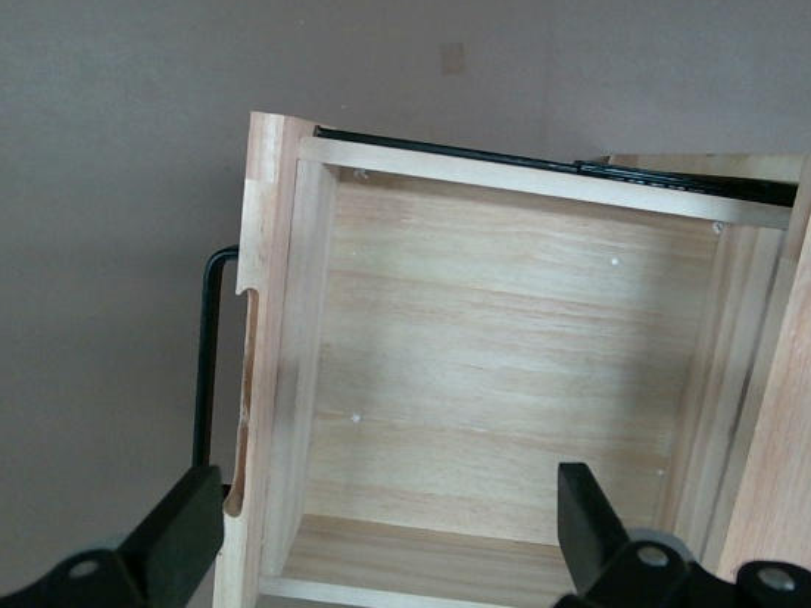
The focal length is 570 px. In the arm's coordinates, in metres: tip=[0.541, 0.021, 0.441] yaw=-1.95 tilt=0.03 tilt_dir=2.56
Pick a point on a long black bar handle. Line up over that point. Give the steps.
Long black bar handle: at (225, 255)
Spot straight below the gripper: (410, 273)
Error right in the picture ≈ -0.107 m
Error up in the picture ≈ 0.024 m
Picture right, in the arm's axes = (cos(yaw), sin(yaw)) = (cos(-1.95), sin(-1.95)) = (-0.370, -0.929)
Picture up, in the arm's axes = (-sin(yaw), cos(yaw)) = (0.929, -0.370)
Move = error right * picture right + error up * picture up = -0.107 * (-0.370, -0.929) + 0.024 * (0.929, -0.370) = (0.062, 0.091) m
New position = tip + move = (0.541, 0.021) + (0.062, 0.091) = (0.603, 0.112) m
Distance to move = sqrt(0.062^2 + 0.091^2) = 0.110 m
Lined up to begin with (within 0.02 m)? 0.110 >= 0.02, so no
